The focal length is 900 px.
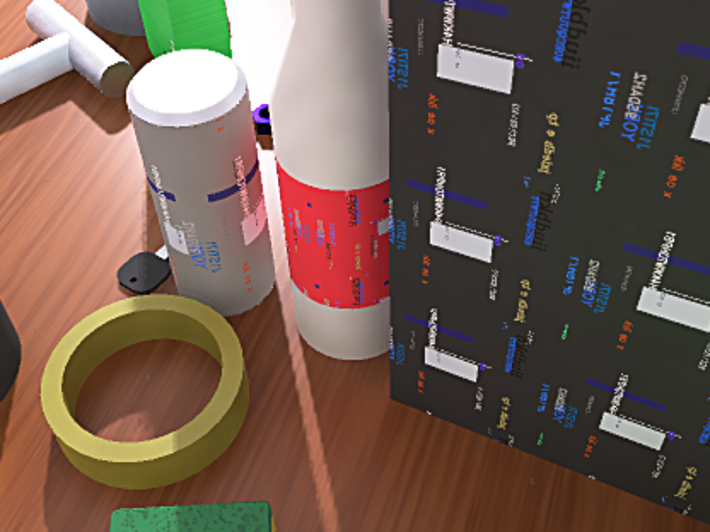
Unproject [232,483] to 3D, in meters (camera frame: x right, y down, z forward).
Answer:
(-0.055, 0.098, 0.404)

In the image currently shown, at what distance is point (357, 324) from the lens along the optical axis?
0.427 metres

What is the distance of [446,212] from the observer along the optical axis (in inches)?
12.80

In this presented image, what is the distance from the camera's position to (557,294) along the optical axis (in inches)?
12.96

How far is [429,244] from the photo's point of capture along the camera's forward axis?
13.44 inches

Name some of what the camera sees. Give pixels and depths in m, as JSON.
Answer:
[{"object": "can", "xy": [205, 176], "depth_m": 0.391}, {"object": "key", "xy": [145, 271], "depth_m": 0.488}]

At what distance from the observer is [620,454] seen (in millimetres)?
379

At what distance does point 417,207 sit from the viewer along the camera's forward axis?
1.082 feet

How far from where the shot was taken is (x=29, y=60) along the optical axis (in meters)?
0.591

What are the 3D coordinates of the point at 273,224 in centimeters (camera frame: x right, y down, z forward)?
(-4.6, -2.4, 51.3)

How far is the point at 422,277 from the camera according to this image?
356 mm
